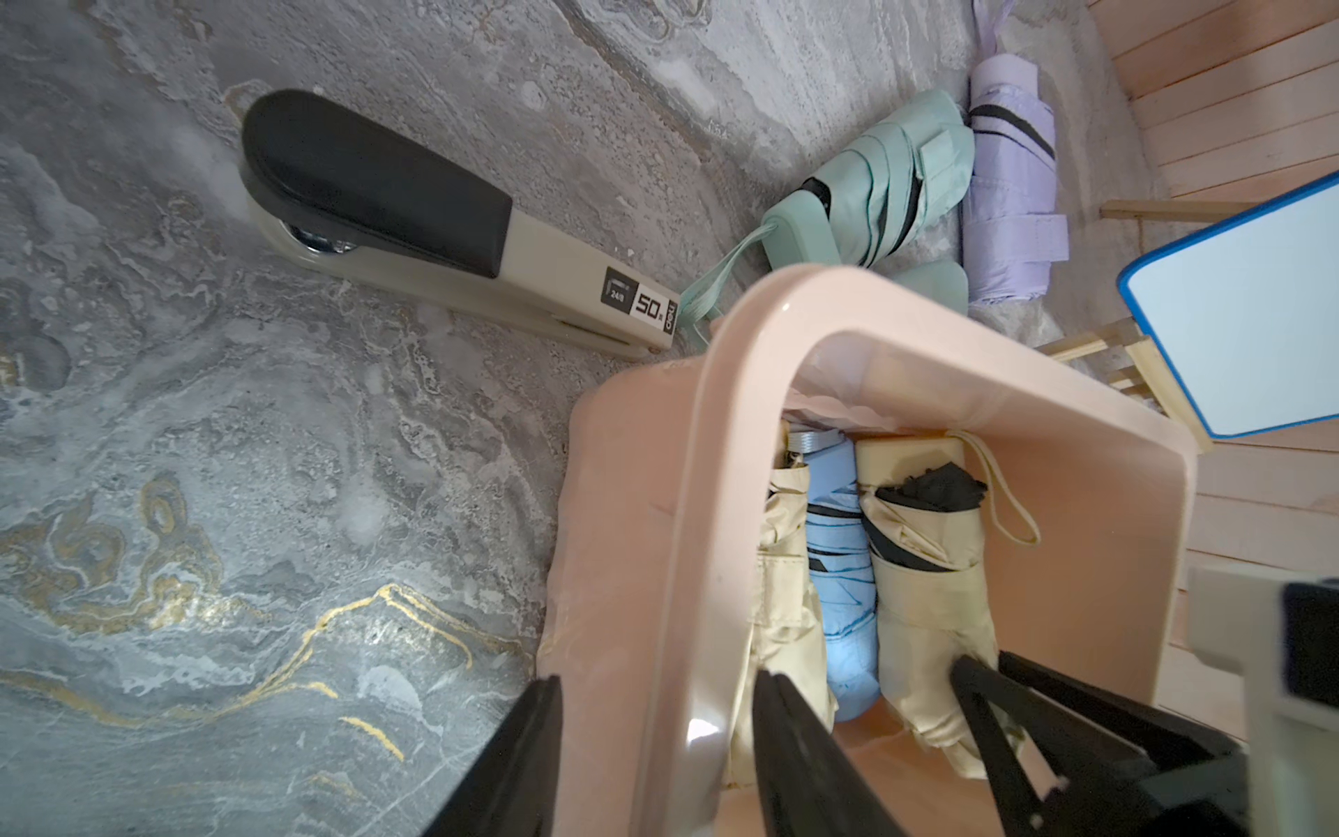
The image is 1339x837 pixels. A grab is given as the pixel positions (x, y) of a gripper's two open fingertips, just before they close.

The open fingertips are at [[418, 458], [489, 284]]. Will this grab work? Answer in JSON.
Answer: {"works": false, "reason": "finger_hits_object"}

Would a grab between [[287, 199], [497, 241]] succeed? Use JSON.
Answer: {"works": false, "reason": "too_narrow"}

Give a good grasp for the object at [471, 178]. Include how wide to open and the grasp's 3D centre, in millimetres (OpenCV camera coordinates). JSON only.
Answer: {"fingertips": [[478, 334], [510, 190]], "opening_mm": 51, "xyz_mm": [-59, -56, 170]}

